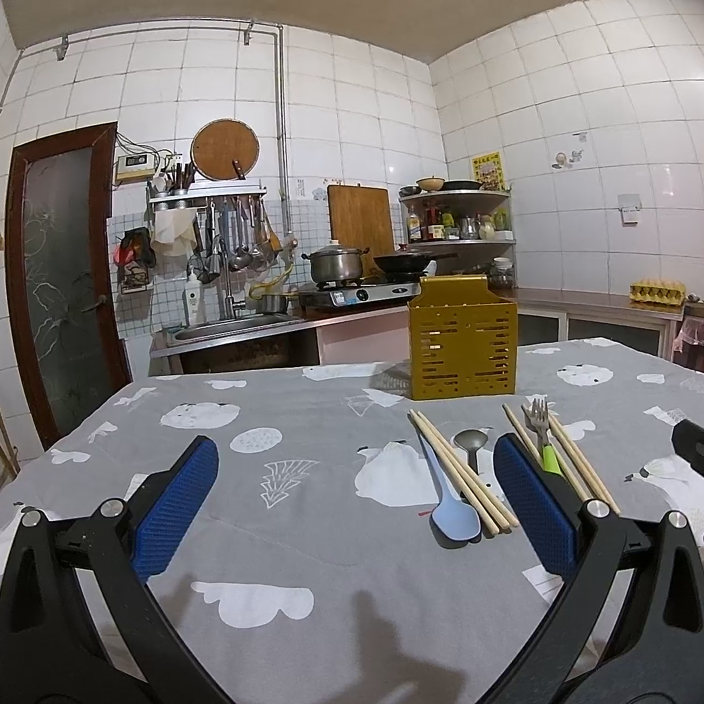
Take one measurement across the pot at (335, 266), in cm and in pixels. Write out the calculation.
True size ≈ 24.7 cm
Edge pixels: (310, 272), (361, 258)
Apparent size = √((361 − 310)² + (272 − 258)²) = 53 px
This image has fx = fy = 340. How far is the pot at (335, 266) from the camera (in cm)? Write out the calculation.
Depth = focal length × true size / apparent size = 340 × 24.7 / 53 = 158.5 cm
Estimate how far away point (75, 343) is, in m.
1.216
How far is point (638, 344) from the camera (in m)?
1.002
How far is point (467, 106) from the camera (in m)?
1.946
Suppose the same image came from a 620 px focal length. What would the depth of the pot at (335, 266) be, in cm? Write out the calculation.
Depth = focal length × true size / apparent size = 620 × 24.7 / 53 = 288.9 cm
